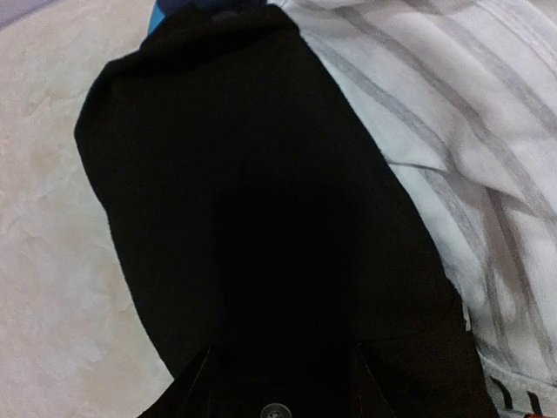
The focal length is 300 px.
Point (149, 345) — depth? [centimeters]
About 16.4 centimeters from the camera.
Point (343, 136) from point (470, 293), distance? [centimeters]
Somewhere around 7.7 centimeters.
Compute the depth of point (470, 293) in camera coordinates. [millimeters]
Roughly 94 millimeters.
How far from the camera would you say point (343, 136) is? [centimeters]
Around 8.9 centimeters.
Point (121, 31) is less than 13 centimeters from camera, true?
no
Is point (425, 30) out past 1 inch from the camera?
yes
